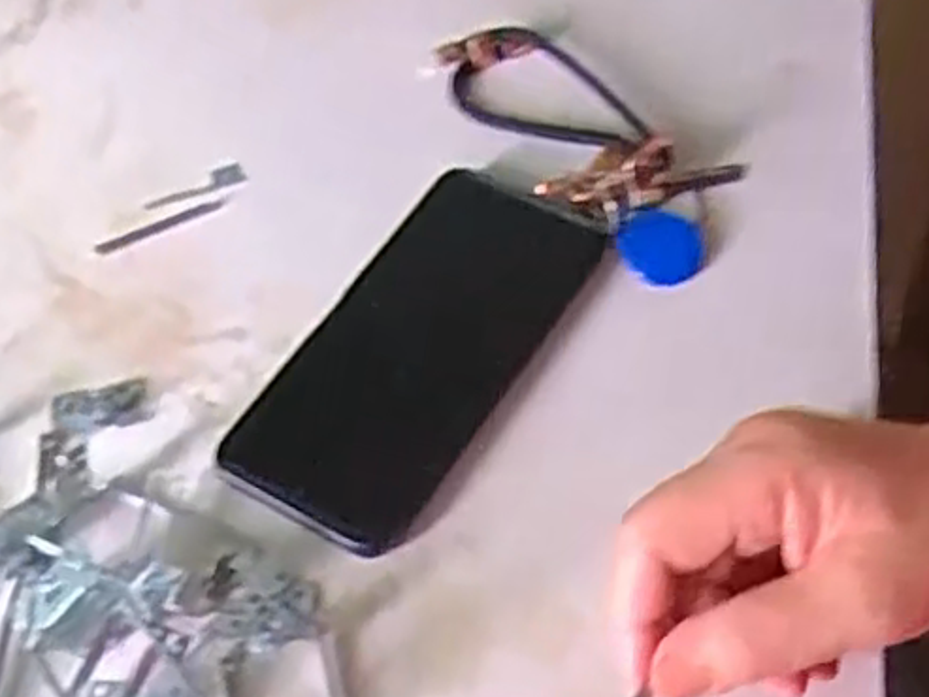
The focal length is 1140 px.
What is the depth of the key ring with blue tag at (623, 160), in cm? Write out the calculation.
Endpoints: (434, 50), (708, 239)
Physical size ≈ 14.3 cm
Size in pixels = √((708 − 434)² + (239 − 50)²) = 333 px
Depth = focal length × physical size / size in pixels = 1140 × 14.3 / 333 = 49.0 cm
